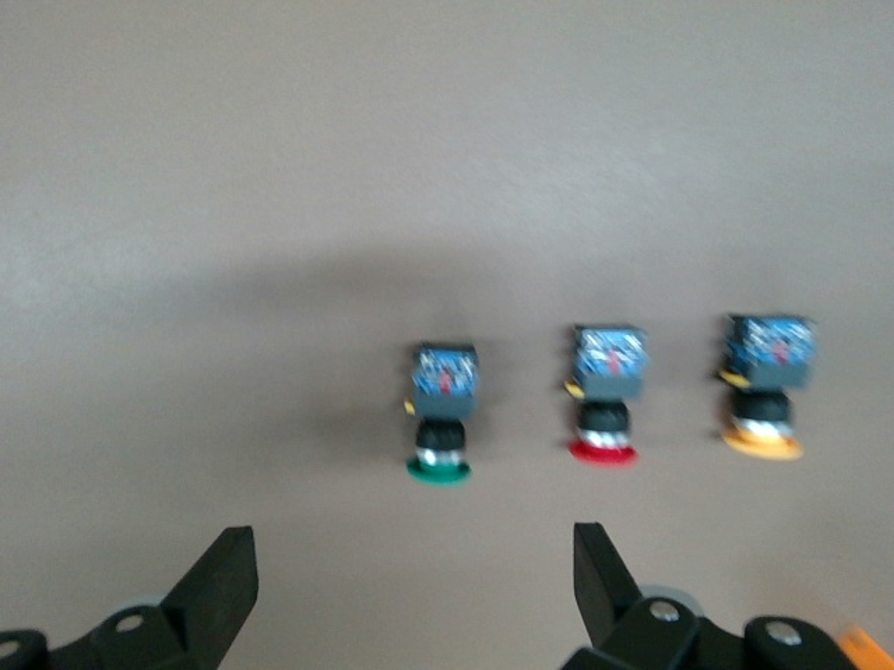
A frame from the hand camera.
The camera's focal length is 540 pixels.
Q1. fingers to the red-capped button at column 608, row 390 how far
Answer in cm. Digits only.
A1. 16.6

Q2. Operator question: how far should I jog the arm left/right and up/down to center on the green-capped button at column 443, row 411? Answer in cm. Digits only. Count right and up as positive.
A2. [+0.8, +0.2]

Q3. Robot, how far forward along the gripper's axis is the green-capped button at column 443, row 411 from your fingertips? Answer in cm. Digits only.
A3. 14.1

